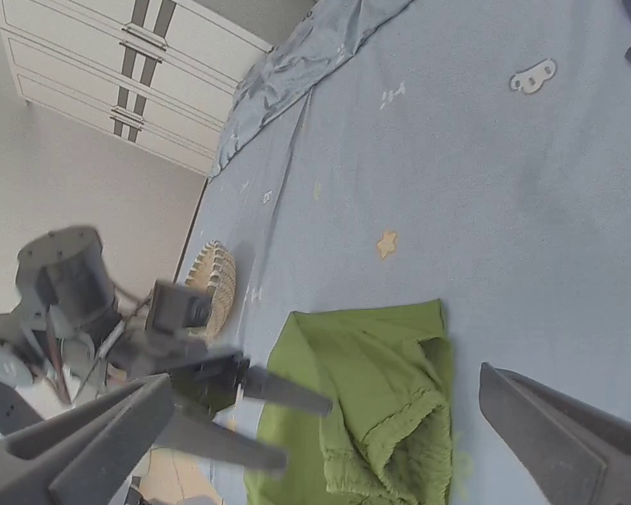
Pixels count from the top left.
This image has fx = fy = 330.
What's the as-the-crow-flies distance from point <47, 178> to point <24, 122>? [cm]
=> about 72.6 centimeters
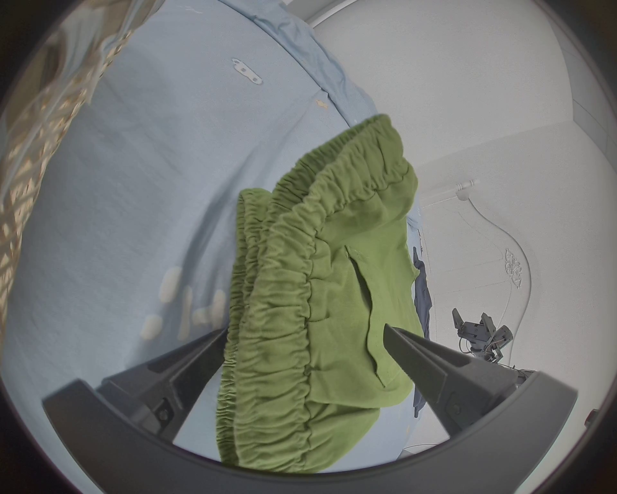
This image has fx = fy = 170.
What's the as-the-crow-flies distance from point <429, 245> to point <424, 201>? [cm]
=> about 40.1 centimeters
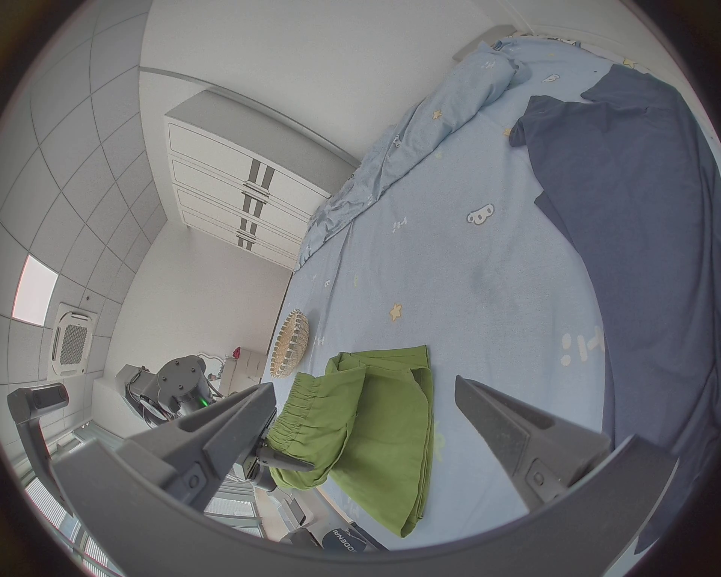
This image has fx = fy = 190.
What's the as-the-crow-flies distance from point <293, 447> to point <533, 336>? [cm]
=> about 31.3 centimeters
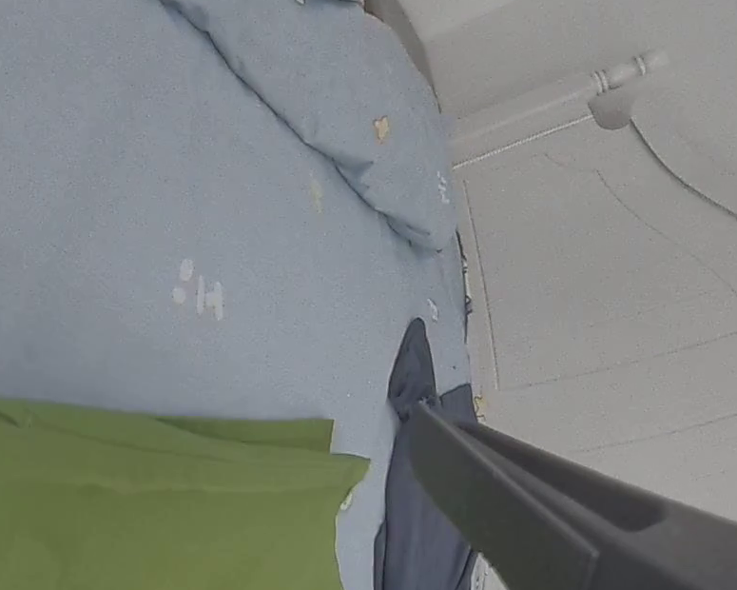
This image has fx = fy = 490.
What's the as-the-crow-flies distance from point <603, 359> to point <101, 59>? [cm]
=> about 93.7 centimeters
